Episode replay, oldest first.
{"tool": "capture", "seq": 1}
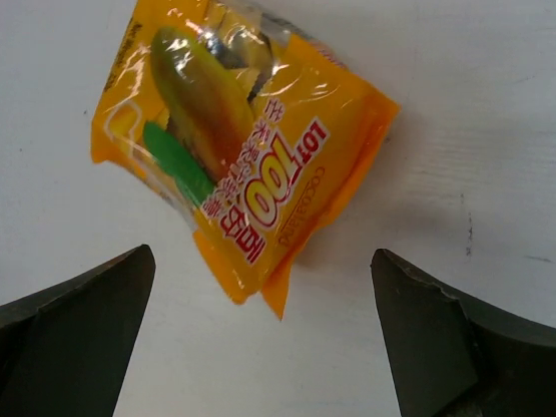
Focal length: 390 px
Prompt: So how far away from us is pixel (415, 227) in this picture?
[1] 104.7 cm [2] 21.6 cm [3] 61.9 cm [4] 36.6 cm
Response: 2

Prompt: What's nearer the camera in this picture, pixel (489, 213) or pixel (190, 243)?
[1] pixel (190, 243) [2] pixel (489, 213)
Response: 2

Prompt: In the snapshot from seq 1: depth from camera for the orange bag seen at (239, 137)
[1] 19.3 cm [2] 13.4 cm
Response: 1

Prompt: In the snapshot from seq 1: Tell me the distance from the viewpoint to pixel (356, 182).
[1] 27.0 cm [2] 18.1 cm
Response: 2

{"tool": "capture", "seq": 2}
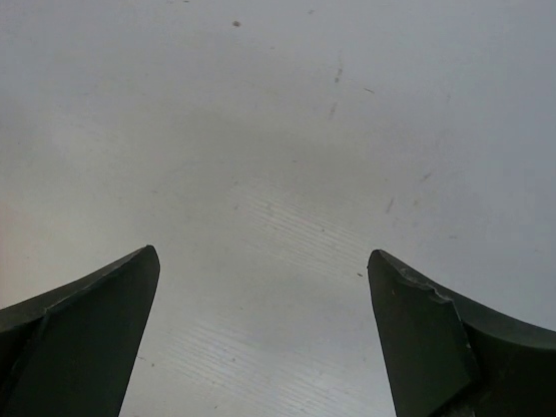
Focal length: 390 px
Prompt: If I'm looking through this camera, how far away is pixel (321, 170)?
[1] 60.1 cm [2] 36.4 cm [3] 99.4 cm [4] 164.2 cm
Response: 2

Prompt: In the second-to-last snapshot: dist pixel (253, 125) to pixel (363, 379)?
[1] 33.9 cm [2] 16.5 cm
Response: 2

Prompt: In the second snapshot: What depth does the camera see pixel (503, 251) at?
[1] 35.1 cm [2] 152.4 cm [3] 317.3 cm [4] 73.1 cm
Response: 1

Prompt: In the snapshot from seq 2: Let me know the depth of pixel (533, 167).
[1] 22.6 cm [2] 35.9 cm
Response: 2

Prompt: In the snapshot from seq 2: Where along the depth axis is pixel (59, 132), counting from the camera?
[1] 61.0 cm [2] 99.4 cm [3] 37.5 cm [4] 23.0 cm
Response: 3

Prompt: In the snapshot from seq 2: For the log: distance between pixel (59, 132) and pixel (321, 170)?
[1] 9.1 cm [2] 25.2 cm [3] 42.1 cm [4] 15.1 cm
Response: 2

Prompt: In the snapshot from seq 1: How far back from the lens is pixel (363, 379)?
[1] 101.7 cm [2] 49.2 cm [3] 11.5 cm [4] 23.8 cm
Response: 4

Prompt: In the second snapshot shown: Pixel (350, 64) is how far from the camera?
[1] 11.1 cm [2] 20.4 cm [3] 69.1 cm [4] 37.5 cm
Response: 4

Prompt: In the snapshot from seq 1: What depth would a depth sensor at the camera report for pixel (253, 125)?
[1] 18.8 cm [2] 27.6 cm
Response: 1

